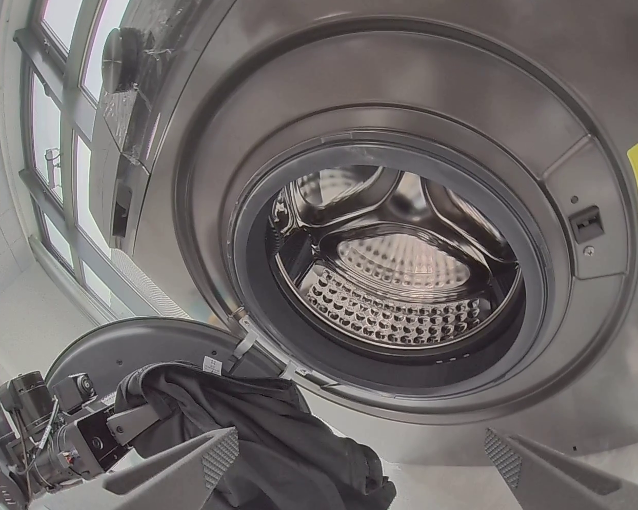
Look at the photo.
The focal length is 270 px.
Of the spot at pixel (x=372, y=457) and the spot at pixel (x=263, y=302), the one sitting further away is the spot at pixel (x=263, y=302).
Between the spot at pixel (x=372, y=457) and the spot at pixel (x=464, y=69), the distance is 14 inches.
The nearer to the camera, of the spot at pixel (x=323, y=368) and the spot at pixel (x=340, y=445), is the spot at pixel (x=340, y=445).
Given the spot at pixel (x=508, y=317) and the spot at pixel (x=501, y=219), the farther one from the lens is the spot at pixel (x=508, y=317).
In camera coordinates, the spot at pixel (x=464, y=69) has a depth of 5 inches.
